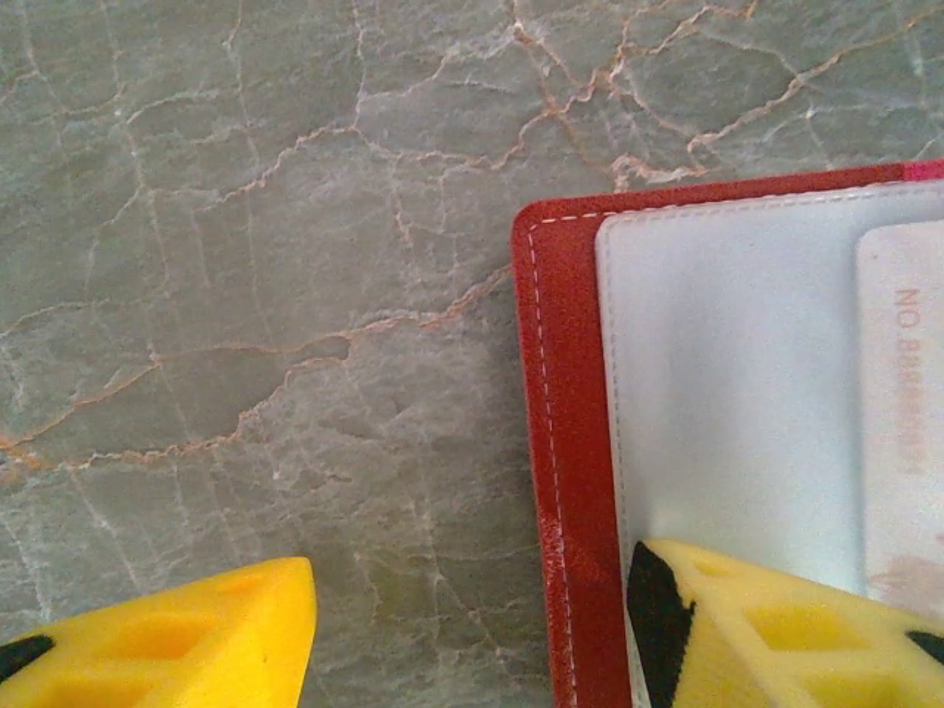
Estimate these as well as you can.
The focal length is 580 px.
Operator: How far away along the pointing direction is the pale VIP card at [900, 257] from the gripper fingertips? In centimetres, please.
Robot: 1.1 centimetres
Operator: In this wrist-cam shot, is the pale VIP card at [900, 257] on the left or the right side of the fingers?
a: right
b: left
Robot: a
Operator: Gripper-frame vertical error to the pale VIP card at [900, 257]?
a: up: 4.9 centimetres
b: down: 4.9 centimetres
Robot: a
